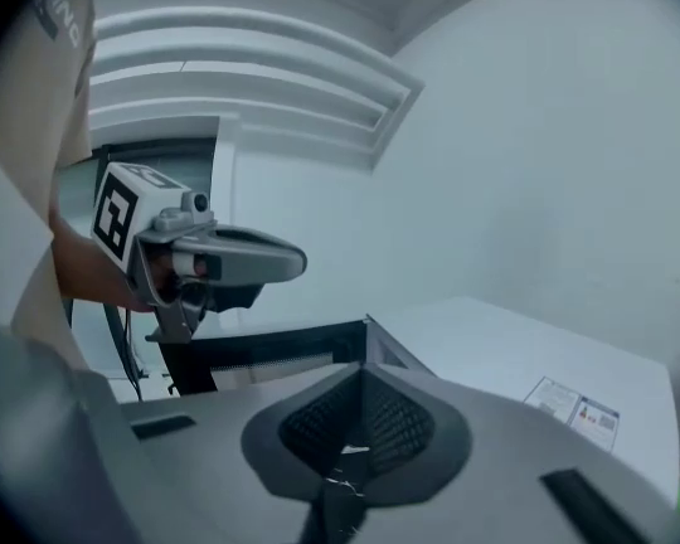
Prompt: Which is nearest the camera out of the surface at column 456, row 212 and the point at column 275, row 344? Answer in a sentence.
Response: It's the point at column 275, row 344.

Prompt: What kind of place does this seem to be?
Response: A plain indoor room with pale walls

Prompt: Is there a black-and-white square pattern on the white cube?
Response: Yes, there is.

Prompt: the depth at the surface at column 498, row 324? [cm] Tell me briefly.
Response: Around 25.5 centimetres.

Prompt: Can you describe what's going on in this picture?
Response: A wide, distorted view shows a pale room where a person in a light-coloured top has a grey gripper-like device at their hand, with a white cube bearing black-and-white square markers attached to it. In the foreground is the grey body of the camera's own gripper with dark textured jaws. Behind are plain walls, a white surface with a printed card or leaflet on it, and a dark-framed object.

